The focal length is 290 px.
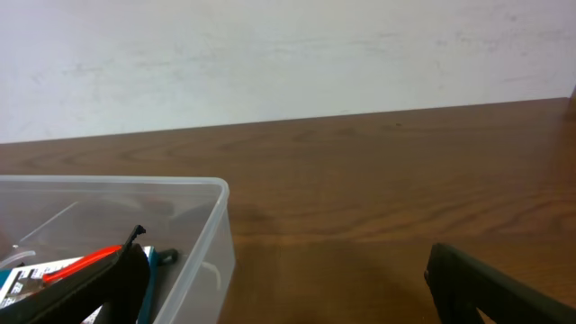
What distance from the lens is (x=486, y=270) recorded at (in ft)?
0.248

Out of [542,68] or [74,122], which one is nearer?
[542,68]

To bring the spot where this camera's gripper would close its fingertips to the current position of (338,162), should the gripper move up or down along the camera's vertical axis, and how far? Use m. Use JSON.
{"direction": "up", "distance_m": 0.032}

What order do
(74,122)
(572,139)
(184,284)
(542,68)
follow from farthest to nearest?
(74,122)
(542,68)
(572,139)
(184,284)

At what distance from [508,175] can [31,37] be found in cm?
82.5

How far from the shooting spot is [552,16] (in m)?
0.516

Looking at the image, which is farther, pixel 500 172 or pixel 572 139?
pixel 572 139

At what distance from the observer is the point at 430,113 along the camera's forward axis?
1.919 ft

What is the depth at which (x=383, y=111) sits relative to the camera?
0.610 metres

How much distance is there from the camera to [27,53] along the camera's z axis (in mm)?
550

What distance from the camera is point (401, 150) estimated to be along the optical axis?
18.69 inches

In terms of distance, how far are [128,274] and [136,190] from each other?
266mm

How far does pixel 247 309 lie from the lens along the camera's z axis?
26.6 cm

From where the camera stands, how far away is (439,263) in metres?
0.091

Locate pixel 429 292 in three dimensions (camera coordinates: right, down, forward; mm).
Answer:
(130, 119, 261)

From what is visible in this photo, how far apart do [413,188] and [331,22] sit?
0.326 meters

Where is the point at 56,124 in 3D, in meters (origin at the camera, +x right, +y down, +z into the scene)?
(-0.497, -0.079, 0.627)

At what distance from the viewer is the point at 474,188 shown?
1.242ft

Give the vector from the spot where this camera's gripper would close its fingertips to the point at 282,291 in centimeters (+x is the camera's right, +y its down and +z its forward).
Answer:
(-0.3, 8.9, 18.3)

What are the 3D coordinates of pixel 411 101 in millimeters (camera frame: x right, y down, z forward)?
(260, -122, 597)

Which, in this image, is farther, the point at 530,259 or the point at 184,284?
the point at 530,259

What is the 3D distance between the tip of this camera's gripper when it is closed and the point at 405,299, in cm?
21.5

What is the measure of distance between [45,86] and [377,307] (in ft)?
2.329

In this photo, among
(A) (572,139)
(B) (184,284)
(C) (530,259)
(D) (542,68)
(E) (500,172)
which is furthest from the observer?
(D) (542,68)

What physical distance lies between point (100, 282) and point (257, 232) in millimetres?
282

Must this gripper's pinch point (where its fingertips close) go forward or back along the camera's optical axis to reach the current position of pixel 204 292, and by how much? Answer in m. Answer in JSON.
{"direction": "forward", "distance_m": 0.133}

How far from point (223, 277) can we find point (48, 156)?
0.527 m
